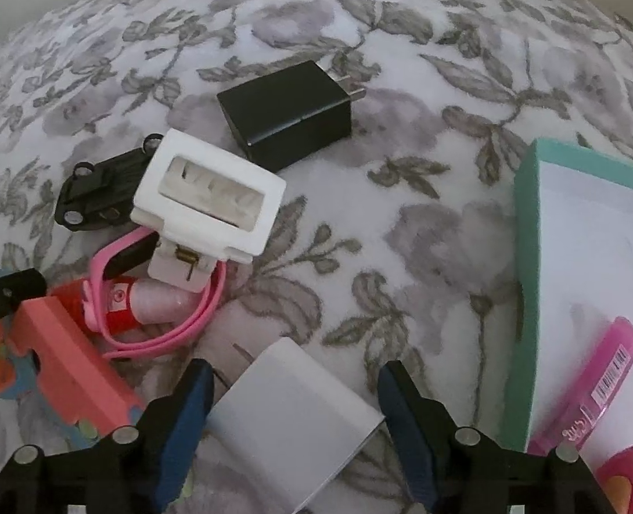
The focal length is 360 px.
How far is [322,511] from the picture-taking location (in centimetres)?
10.5

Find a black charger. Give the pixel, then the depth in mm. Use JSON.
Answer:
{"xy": [286, 116], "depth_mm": 141}

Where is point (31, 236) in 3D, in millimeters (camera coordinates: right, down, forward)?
(-178, -15, 172)

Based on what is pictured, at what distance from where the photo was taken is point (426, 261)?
0.138 m

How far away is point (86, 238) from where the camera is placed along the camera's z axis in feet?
0.535

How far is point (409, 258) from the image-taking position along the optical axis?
0.139 metres

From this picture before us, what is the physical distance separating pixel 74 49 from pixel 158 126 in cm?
23.9

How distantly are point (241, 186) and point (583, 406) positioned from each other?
15.1 centimetres

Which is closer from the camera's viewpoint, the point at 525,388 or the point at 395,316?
the point at 525,388

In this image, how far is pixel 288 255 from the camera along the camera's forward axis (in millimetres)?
146

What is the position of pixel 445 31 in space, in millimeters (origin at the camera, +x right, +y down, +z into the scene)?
(85, -144, 185)

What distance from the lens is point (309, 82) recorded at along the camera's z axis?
149mm

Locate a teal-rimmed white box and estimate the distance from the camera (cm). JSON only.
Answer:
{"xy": [524, 270], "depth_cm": 11.5}

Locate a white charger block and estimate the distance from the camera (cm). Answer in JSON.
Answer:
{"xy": [295, 415], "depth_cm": 9.4}

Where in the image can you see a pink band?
(193, 322)

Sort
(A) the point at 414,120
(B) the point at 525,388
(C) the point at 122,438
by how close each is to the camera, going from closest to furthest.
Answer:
1. (C) the point at 122,438
2. (B) the point at 525,388
3. (A) the point at 414,120

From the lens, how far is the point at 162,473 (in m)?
0.062

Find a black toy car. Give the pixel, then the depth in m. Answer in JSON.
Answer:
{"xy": [100, 194], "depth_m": 0.144}

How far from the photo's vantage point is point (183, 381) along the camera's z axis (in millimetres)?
95

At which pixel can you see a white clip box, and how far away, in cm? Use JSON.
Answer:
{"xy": [208, 197], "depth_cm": 11.9}

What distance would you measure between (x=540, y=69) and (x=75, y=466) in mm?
283

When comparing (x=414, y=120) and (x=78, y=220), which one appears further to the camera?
(x=414, y=120)

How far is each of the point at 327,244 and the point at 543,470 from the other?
0.369 ft
